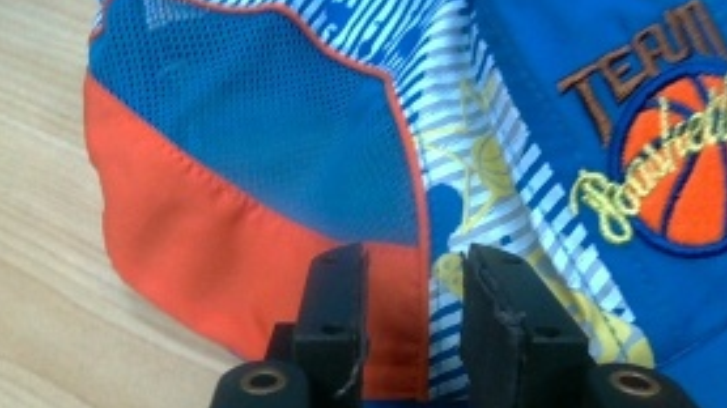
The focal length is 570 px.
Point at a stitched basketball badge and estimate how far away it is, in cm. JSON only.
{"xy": [691, 150], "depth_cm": 10.2}
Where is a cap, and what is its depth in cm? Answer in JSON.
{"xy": [422, 105], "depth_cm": 12.2}
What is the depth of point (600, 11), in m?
0.101
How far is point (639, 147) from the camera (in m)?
0.102
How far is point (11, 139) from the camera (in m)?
0.186
